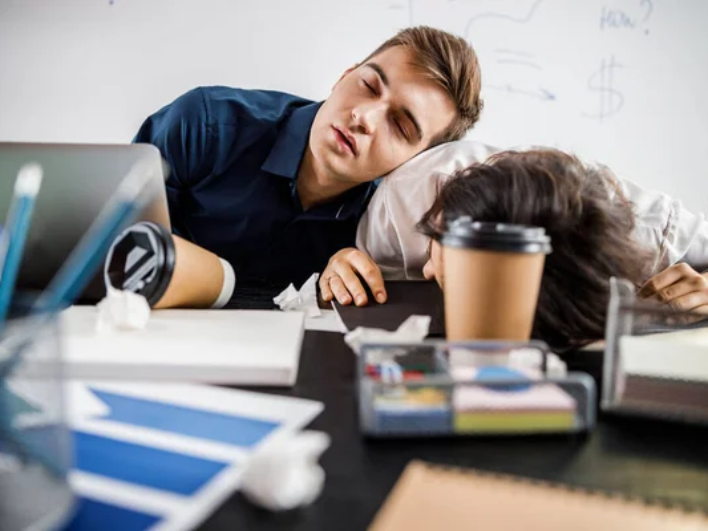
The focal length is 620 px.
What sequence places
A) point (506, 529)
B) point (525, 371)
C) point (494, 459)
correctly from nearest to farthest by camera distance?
point (506, 529) → point (494, 459) → point (525, 371)

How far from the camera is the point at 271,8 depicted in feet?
5.97

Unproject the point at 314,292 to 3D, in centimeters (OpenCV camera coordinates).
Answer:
(-5, 3, 78)

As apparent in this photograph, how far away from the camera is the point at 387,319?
65 cm

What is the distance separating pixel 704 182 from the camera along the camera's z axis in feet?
6.42

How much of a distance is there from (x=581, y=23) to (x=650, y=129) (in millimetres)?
397

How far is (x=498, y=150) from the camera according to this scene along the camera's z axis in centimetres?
108

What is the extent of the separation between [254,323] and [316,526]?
34 centimetres

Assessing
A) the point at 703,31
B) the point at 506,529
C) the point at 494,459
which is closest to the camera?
the point at 506,529

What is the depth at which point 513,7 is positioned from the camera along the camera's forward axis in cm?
185

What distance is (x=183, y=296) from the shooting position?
65 cm

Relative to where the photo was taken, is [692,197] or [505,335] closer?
[505,335]

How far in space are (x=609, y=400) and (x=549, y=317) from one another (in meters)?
0.16

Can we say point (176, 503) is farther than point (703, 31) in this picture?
No

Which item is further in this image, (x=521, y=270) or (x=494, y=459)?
(x=521, y=270)

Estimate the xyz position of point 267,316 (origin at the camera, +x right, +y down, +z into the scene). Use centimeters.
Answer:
(-9, 5, 63)

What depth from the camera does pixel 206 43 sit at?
72.2 inches

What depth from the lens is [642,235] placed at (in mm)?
891

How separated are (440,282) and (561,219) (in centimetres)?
13

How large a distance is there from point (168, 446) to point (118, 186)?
40cm

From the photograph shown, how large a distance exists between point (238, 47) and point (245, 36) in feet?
0.12

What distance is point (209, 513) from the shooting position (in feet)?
0.92

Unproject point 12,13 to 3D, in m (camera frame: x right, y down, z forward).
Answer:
(-0.98, -0.73, 1.81)
